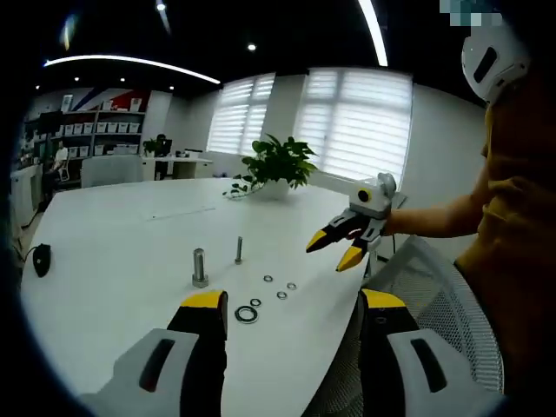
(1) What's the camera's distance to the point at column 153, row 96 in metres? Roughly is fine.
Solution: 2.8
(2) What's the camera's distance to the point at column 315, row 126 in metres? Roughly is fine.
Solution: 2.5
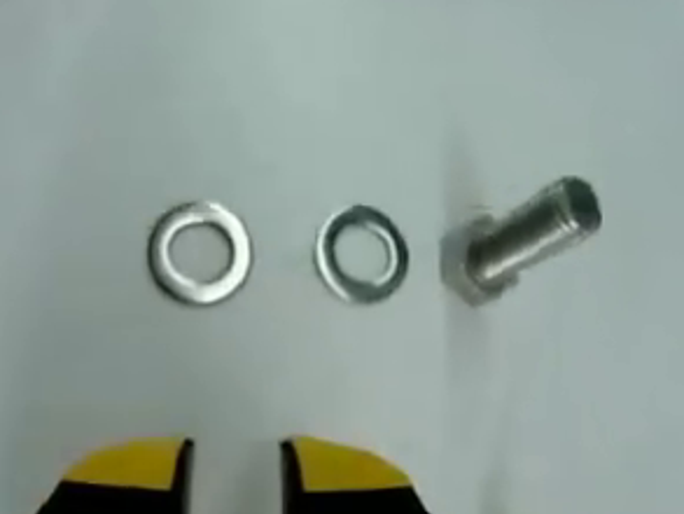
(3) What's the camera's distance to the point at column 374, row 491 in metres? Roughly is fine.
Solution: 0.1
(4) What's the camera's distance to the point at column 547, row 428 in metres? Roughly is fine.
Solution: 0.2
